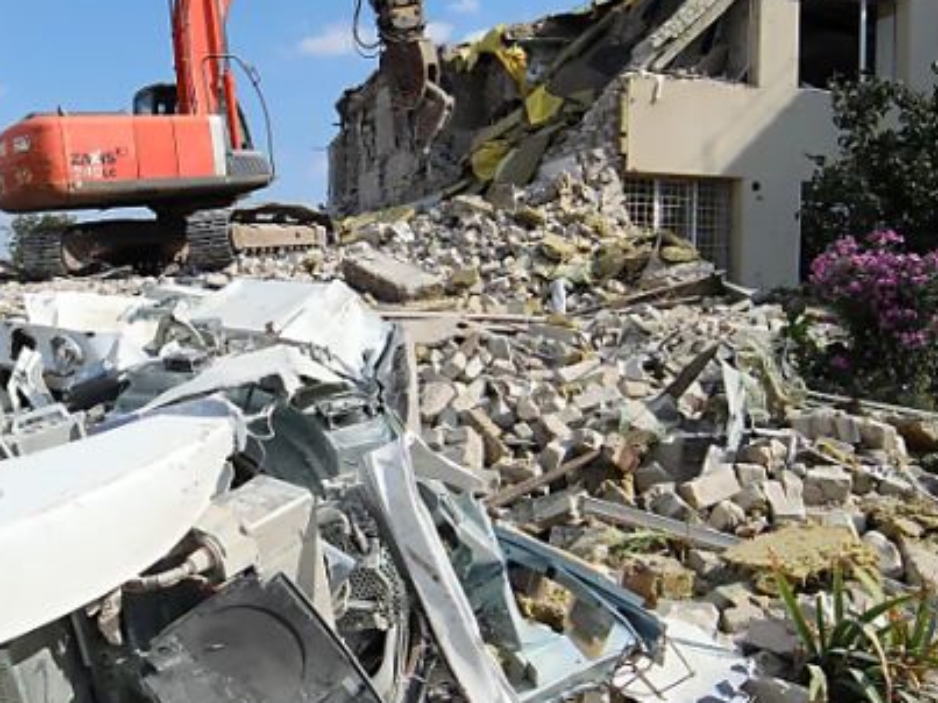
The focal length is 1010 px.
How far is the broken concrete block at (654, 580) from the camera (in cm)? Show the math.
Endpoints: (622, 580), (695, 580)
Physical size ≈ 30.9 cm
Apparent size = 695 - 622 = 73 px
Depth = focal length · physical size / apparent size = 1010 · 30.9 / 73 = 427.5 cm
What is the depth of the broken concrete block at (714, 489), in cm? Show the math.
Endpoints: (683, 498), (736, 476)
Physical size ≈ 29.6 cm
Apparent size = √((736 - 683)² + (498 - 476)²) = 57 px
Depth = focal length · physical size / apparent size = 1010 · 29.6 / 57 = 524.5 cm
